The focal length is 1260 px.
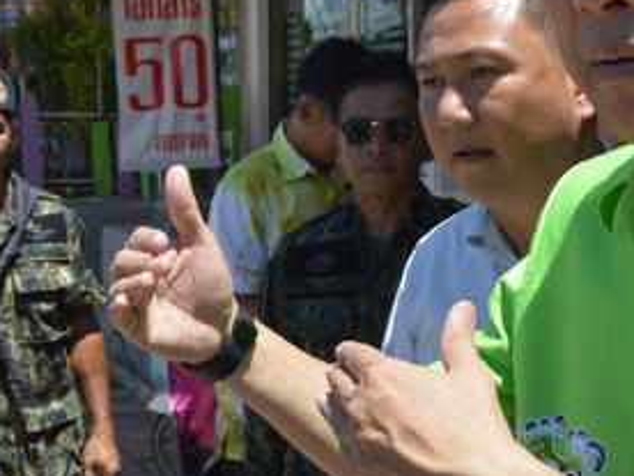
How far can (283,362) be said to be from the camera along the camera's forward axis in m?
1.33

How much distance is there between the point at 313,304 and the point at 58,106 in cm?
1020

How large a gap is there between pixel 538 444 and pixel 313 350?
143 cm

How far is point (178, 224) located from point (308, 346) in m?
1.26

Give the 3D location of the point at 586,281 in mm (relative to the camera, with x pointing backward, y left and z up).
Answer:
(-1192, -253, -41)

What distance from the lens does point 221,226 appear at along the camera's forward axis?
372 cm

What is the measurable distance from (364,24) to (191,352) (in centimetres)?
568

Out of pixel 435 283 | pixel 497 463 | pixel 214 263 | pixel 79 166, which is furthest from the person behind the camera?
pixel 79 166

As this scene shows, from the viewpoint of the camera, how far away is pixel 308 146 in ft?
11.8

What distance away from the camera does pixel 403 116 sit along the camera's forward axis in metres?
2.64

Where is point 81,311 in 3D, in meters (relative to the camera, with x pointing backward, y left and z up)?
(-3.37, 0.63, -0.20)

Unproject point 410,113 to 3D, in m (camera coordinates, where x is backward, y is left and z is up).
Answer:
(-2.65, -0.19, 0.26)

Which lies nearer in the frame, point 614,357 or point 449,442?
point 449,442

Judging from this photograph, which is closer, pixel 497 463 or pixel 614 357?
pixel 497 463

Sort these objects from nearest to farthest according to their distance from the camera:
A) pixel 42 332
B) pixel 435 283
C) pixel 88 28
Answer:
pixel 435 283 → pixel 42 332 → pixel 88 28

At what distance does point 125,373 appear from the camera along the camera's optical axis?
26.2 feet

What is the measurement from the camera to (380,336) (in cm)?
256

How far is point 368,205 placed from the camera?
263 centimetres

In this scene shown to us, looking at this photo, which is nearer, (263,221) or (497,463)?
(497,463)

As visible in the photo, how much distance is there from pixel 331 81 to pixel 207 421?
1.46 metres

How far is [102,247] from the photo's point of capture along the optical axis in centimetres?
840

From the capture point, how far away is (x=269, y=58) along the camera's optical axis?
26.5 ft

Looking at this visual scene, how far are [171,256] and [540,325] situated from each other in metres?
0.40
